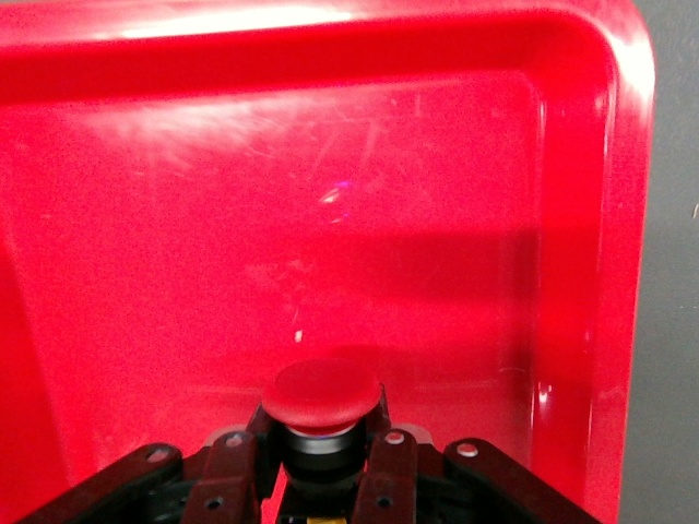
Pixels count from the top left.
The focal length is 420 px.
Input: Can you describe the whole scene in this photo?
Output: A shiny red tray with raised edges and rounded corners fills most of the view, with a grey surface visible to its right. At the bottom, black gripper parts surround a black cylindrical piece topped with a round red cap.
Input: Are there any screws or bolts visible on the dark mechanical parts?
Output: Yes, there are several.
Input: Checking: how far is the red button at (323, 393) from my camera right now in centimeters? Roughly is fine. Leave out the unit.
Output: 13
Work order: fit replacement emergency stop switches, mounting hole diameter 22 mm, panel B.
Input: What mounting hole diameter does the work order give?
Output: The work order gives a mounting hole diameter of 22 mm.
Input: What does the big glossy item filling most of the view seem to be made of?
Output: It seems to be made of smooth plastic.
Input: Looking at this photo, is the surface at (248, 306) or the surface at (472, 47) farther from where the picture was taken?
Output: surface at (248, 306)
